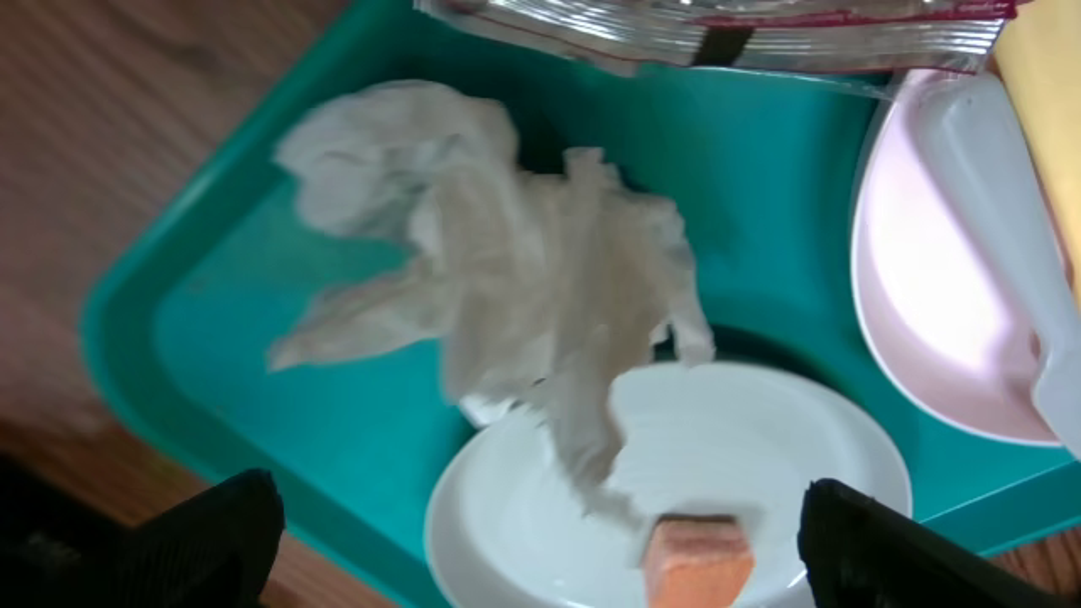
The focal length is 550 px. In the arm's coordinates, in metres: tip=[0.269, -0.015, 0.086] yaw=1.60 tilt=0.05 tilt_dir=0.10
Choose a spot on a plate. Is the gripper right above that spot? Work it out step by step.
Plate: pixel (740, 431)
Spot straight below the gripper: (538, 362)
Gap right in the image ≈ 0.076 m
Gap up in the image ≈ -0.065 m
Image right, in the arm's axes = (cos(yaw), sin(yaw)) = (cos(1.60), sin(1.60)) = (-0.029, 1.000)
Image up, in the arm's axes = (-sin(yaw), cos(yaw)) = (-1.000, -0.029)
Move = gap right × image right + gap up × image up = 0.076 × (-0.029, 1.000) + (-0.065) × (-1.000, -0.029) = (0.063, 0.078) m
New position = tip + move = (0.269, -0.015) + (0.063, 0.078) = (0.332, 0.063) m
Length of the move = √(0.063² + 0.078²) = 0.100 m
Lined up (within 0.02 m)? 0.100 ≥ 0.02, so no
